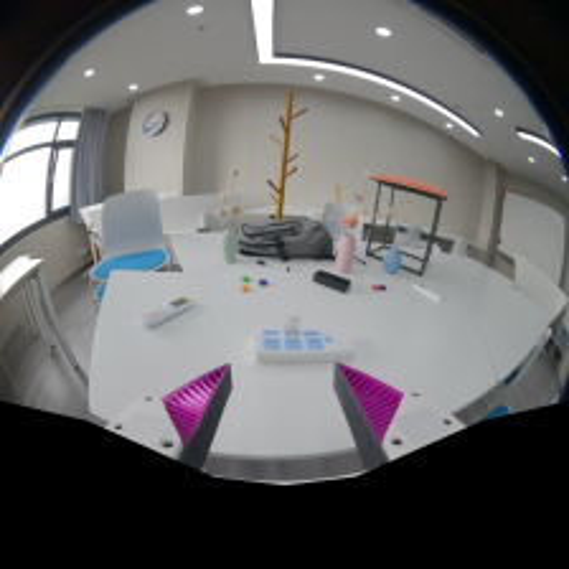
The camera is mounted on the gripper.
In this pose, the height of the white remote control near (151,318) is 27mm.
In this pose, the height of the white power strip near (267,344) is 31mm.
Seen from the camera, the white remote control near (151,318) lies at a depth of 473mm.
